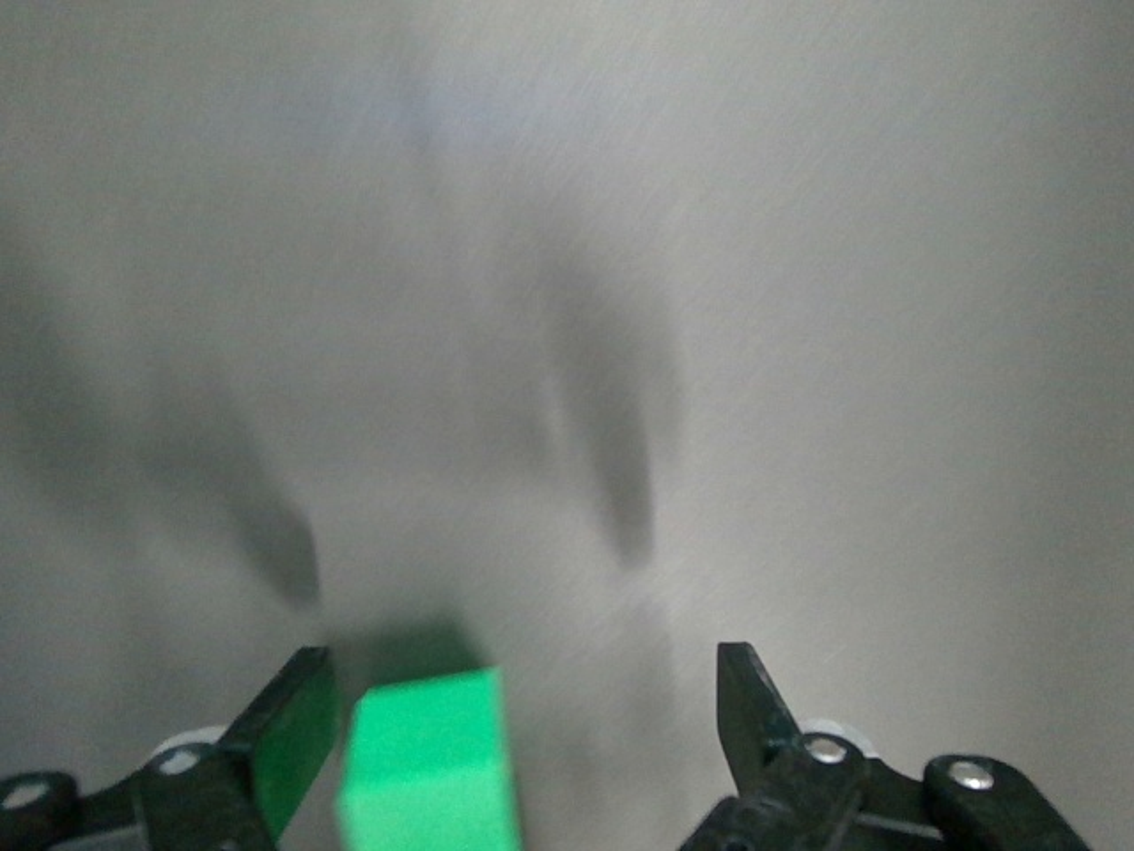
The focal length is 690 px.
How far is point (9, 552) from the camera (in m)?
0.162
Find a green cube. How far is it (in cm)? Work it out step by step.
Position in the image: (431, 763)
Edges: (344, 759), (509, 759)
Span in pixels = 509 - 344 = 165 px
Physical span ≈ 3.7 cm
Distance = focal length · physical span / span in pixels = 690 · 3.7 / 165 = 15.5 cm
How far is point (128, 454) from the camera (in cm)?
16.0
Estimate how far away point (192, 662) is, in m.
0.174
